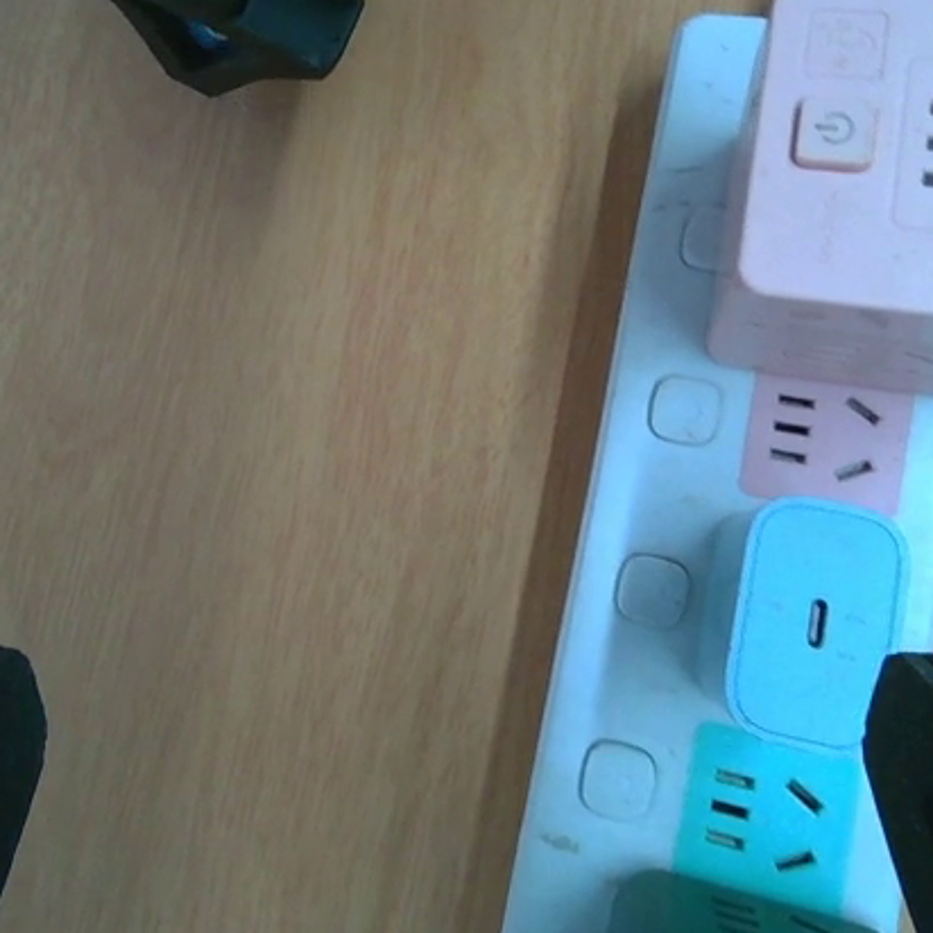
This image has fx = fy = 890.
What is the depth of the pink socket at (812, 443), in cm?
19.0
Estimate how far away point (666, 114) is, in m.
0.221
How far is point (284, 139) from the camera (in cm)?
27.6
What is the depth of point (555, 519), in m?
0.236
